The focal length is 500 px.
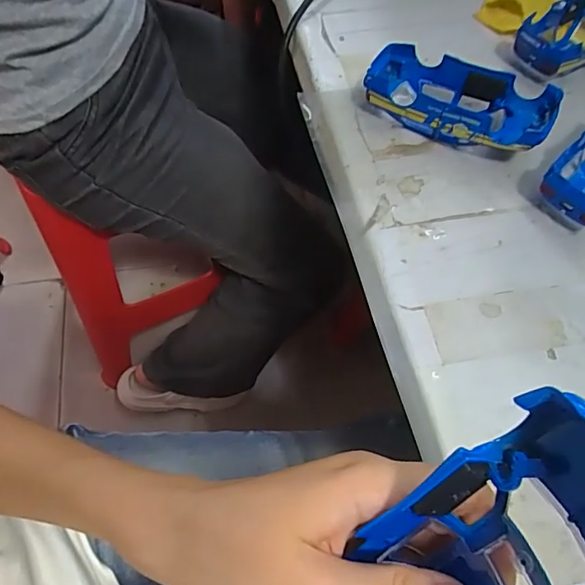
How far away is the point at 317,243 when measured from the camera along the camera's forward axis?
2.279ft

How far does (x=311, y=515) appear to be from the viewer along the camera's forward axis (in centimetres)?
16.8

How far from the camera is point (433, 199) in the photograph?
340 millimetres

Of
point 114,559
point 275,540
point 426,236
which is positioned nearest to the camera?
point 275,540

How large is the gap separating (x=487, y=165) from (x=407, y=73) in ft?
0.319

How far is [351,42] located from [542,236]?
0.241 metres

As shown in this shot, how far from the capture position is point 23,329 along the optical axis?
3.725 feet

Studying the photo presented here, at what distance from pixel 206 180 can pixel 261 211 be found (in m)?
0.086

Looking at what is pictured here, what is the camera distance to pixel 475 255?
12.55 inches

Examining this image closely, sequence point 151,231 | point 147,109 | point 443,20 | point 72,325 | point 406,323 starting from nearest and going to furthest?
1. point 406,323
2. point 443,20
3. point 147,109
4. point 151,231
5. point 72,325

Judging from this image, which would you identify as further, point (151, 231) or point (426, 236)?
point (151, 231)

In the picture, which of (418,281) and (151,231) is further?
(151,231)

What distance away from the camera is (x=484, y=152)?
364mm

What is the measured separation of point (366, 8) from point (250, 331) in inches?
18.43

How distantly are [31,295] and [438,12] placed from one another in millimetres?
1041

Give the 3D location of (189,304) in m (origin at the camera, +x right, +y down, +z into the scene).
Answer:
(-0.185, 0.022, 0.894)

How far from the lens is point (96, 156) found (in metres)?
0.563

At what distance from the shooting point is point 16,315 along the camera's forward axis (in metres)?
1.143

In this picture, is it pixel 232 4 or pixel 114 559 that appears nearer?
pixel 114 559

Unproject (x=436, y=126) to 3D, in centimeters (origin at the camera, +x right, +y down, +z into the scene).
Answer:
(10.3, -11.8, 35.4)

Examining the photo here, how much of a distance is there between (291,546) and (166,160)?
1.720ft

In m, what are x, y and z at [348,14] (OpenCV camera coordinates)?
(0.052, -0.256, 0.456)

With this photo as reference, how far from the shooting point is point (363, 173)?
35.7 centimetres
